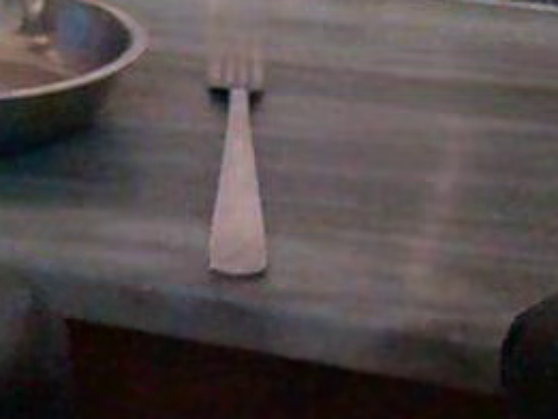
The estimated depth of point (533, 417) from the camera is 98 mm.
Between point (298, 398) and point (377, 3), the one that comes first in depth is point (298, 398).
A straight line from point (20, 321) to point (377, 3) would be 476 mm long.
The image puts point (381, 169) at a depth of 316 mm.
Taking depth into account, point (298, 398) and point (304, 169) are 94 mm apart.
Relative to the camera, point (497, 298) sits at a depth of 245 mm.
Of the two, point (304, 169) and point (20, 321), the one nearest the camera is point (20, 321).
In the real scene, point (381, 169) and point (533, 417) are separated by 221 mm, point to point.
